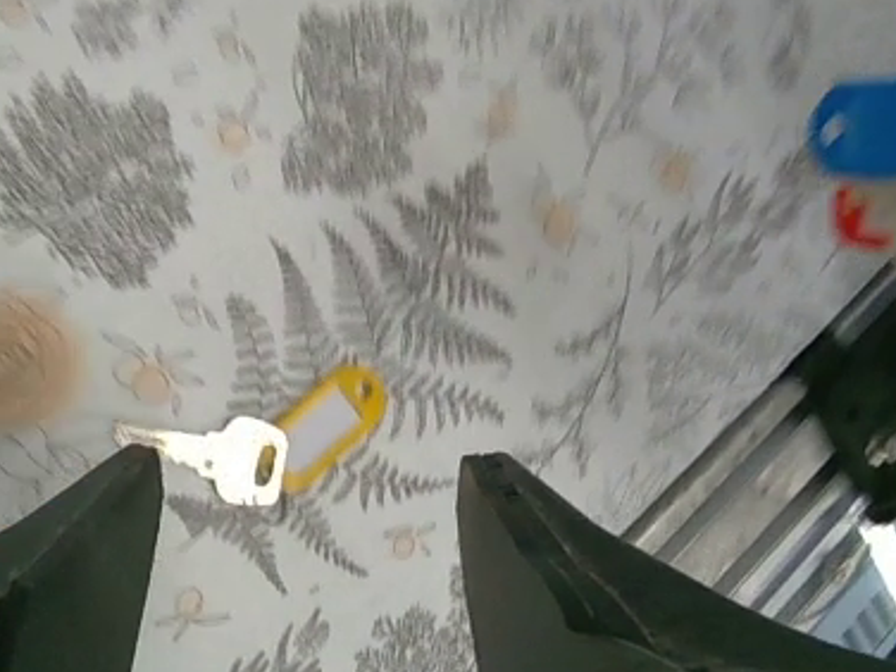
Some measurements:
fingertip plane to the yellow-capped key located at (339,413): 95 millimeters.
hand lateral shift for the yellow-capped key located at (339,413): Right by 8 millimeters.
